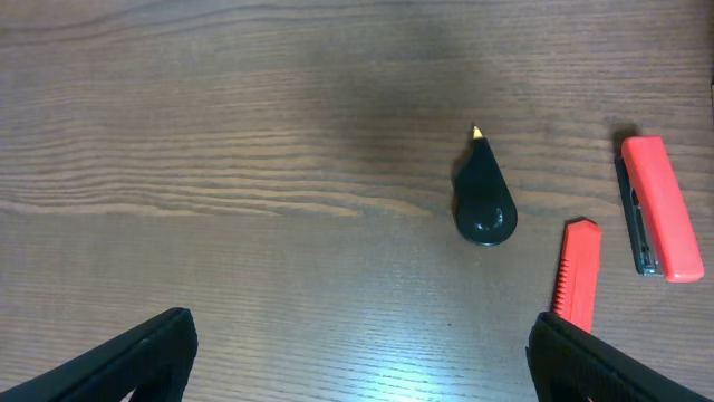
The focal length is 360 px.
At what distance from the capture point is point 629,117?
11.39 inches

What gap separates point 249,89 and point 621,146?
325 millimetres

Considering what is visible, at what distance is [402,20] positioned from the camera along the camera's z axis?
33.8 cm

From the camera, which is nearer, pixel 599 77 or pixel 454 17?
pixel 599 77

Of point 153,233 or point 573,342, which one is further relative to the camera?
point 153,233

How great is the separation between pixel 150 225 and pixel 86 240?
74mm

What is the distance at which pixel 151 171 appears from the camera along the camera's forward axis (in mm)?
361

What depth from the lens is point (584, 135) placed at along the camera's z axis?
293 millimetres

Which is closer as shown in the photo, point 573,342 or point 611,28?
point 573,342

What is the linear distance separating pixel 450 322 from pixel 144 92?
0.38 m

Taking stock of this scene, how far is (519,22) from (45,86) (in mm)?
504

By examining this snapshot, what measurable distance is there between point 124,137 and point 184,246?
13.8 cm

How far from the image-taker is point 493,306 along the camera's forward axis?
0.938ft

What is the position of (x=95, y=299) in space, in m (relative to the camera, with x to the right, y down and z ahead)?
(-0.258, 0.096, 0.350)

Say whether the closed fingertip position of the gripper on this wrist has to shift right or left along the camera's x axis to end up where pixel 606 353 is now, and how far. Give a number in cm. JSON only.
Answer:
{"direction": "right", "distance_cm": 5.0}

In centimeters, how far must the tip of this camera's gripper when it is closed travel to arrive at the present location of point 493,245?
21.1

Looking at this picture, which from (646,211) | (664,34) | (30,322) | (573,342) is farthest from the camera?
(30,322)

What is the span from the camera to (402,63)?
1.088ft

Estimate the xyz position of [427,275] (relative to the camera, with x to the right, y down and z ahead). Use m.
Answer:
(0.056, 0.060, 0.299)

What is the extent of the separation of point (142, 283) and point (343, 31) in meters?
0.31

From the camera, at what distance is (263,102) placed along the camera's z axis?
0.35 metres

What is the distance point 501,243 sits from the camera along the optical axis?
0.959 ft

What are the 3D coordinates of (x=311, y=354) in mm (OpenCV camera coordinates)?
(-41, 129, 305)

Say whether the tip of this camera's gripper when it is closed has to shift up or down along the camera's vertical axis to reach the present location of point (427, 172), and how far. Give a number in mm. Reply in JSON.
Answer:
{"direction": "up", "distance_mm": 59}

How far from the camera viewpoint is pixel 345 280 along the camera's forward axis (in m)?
0.31

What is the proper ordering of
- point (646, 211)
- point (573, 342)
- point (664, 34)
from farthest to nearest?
point (664, 34)
point (646, 211)
point (573, 342)

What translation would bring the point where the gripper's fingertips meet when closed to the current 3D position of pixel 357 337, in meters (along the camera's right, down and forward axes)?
(-0.001, 0.079, 0.205)
